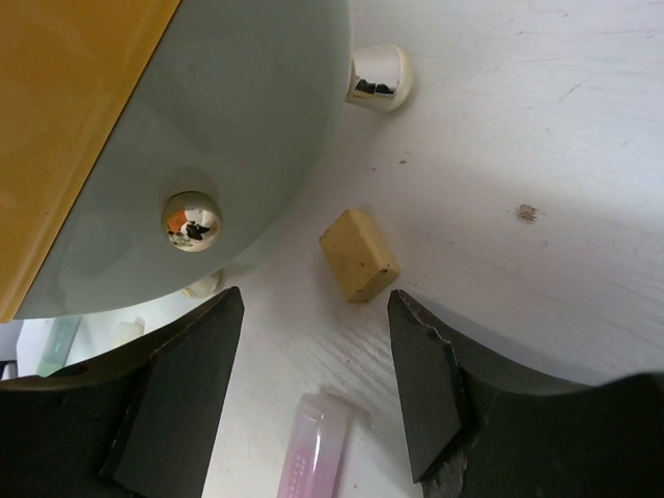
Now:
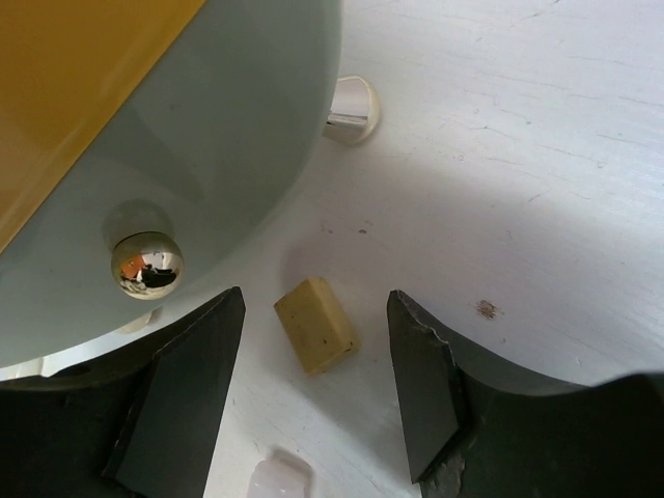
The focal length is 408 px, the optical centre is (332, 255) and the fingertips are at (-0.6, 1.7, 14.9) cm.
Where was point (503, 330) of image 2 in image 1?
[545, 232]
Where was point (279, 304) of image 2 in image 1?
[323, 237]
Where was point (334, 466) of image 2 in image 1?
[377, 397]
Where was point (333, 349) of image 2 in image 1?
[370, 269]
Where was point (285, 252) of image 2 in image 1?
[332, 194]
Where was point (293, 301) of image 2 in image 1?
[334, 232]
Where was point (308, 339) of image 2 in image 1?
[347, 265]
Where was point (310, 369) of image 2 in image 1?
[349, 293]
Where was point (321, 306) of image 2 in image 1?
[359, 232]
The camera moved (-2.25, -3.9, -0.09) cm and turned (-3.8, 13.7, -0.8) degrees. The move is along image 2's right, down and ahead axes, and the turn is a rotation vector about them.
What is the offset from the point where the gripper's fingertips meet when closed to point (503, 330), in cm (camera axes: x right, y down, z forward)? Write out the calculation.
Same point in image 1: (545, 232)
Lens distortion: small
Without the rotation = (545, 232) rotated by (3.8, -13.7, 0.8) degrees = (434, 210)
Disparity in y = 210 − 330 = -120 px
Pixels from centre = 210 − 255 = -45 px
Depth = (focal length × move down − pixels from centre × move ahead) ÷ disparity = (408 × (-3.9) − (-45) × (-0.09)) ÷ (-120) = (-1591.2 − 4.05) ÷ (-120) = -1595.25 ÷ (-120) = 13.3 cm
Right of the camera = (x − centre x) × depth ÷ focal length = (503 − 332) × 13.3 ÷ 408 = 5.6 cm
Down from the camera = (y − centre y) × depth ÷ focal length = (330 − 255) × 13.3 ÷ 408 = 2.4 cm
From the fingertips = (right, down, depth) − fingertips = (5.6, 2.4, 13.3) − (-0.6, 1.7, 14.9) = (6.2, 0.7, -1.6) cm
Between the fingers? no
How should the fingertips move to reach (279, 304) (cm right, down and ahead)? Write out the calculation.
Same point in image 1: (323, 237)
Lens distortion: small
Without the rotation = (323, 237) rotated by (3.8, -13.7, 0.8) degrees = (223, 208)
Disparity in y = 208 − 304 = -96 px
Pixels from centre = 208 − 255 = -47 px
Depth = (focal length × move down − pixels from centre × move ahead) ÷ disparity = (408 × (-3.9) − (-47) × (-0.09)) ÷ (-96) = (-1591.2 − 4.23) ÷ (-96) = -1595.43 ÷ (-96) = 16.6 cm
Right of the camera = (x − centre x) × depth ÷ focal length = (279 − 332) × 16.6 ÷ 408 = -2.2 cm
Down from the camera = (y − centre y) × depth ÷ focal length = (304 − 255) × 16.6 ÷ 408 = 2.0 cm
From the fingertips = (right, down, depth) − fingertips = (-2.2, 2.0, 16.6) − (-0.6, 1.7, 14.9) = (-1.6, 0.3, 1.7) cm
Between the fingers? maybe
